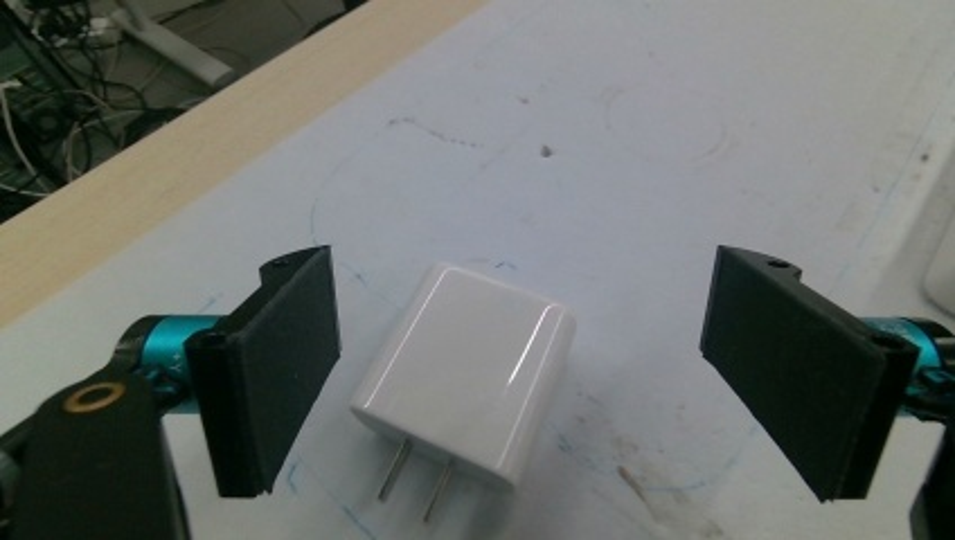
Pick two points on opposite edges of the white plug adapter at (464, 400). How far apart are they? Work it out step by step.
Real span: about 4.6 cm
Opposite edges: (373, 366), (537, 428)
Apparent span = sqrt((537 - 373)^2 + (428 - 366)^2) = 175 px
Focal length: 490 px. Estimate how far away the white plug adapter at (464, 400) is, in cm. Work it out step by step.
Distance = focal length * real span / apparent span = 490 * 4.6 / 175 = 12.9 cm
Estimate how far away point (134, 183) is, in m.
0.208
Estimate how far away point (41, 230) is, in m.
0.196
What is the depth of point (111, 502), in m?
0.047
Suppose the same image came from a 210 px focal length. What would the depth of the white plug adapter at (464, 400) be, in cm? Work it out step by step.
Distance = focal length * real span / apparent span = 210 * 4.6 / 175 = 5.5 cm
